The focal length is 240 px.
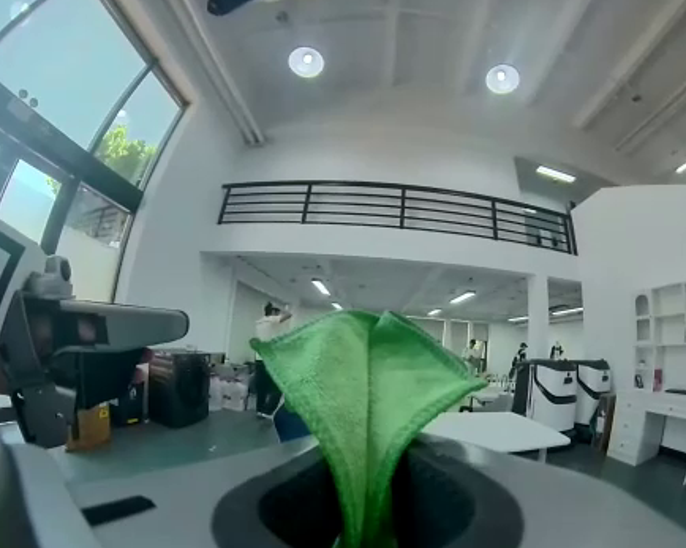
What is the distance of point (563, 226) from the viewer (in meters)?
3.09

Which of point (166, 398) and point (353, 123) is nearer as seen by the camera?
point (166, 398)

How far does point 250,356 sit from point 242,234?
9.679 ft

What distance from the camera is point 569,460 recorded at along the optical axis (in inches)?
51.25

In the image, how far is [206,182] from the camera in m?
3.51

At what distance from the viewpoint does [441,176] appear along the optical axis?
361.4 centimetres

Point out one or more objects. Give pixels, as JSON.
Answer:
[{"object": "cloth", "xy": [367, 373]}]

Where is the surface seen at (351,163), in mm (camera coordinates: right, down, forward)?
(115, -1819, 3834)

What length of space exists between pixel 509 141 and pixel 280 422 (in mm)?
5344

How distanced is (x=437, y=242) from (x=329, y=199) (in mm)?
1699

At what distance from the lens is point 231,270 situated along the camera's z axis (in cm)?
440.4

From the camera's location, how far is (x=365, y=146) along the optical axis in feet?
12.77

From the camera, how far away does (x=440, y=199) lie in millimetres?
3432

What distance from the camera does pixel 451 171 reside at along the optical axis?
3.62m

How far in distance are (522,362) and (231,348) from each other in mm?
4902

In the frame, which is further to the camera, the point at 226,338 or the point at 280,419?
the point at 226,338

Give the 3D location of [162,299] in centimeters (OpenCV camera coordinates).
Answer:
(-240.7, 25.6, 282.1)

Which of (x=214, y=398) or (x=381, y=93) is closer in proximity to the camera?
(x=214, y=398)
